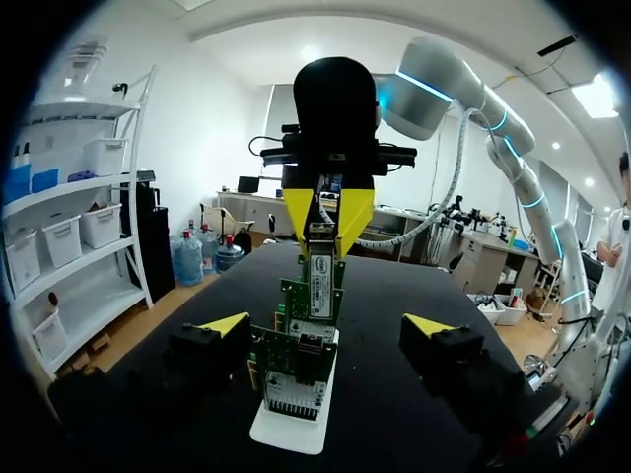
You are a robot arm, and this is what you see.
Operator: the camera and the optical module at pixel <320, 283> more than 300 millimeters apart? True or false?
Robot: False
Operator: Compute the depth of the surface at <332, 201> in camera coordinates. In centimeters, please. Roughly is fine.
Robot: 273 centimeters or so.
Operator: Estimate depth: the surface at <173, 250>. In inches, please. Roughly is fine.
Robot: I'd estimate 57 inches.
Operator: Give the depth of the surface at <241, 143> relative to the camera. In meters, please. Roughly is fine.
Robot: Depth: 2.78 meters.
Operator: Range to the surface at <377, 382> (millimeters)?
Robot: 238 millimeters or so.
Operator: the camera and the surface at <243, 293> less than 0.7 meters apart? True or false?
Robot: True
